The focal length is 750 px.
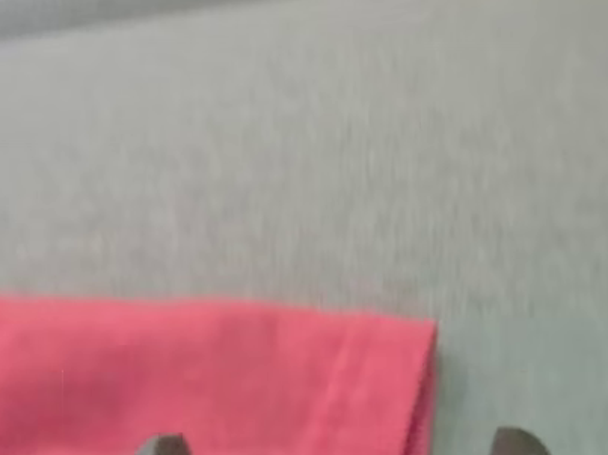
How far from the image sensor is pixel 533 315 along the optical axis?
0.531ft

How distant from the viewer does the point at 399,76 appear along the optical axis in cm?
25.7

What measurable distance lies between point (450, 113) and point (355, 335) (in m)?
0.105

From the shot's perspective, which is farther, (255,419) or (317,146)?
(317,146)

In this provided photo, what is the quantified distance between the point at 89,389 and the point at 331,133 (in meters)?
0.124

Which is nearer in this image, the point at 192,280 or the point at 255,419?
the point at 255,419

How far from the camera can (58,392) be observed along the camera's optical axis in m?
0.133

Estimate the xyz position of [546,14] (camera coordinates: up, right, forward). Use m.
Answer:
(0.074, 0.087, 0.284)

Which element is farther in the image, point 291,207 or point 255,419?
point 291,207

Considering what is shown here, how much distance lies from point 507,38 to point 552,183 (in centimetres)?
9.0

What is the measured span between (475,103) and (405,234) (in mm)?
66

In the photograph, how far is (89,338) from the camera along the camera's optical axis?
0.456 ft

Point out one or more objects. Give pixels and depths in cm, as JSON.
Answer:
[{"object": "end hem", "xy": [405, 425], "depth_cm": 13.4}]

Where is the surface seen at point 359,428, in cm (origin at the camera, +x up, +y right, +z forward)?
(-3.7, 1.0, 13.3)

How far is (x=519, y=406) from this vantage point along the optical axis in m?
0.144

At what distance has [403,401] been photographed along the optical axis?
0.138 metres

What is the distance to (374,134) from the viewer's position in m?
0.230

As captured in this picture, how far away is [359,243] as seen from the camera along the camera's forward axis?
190 millimetres
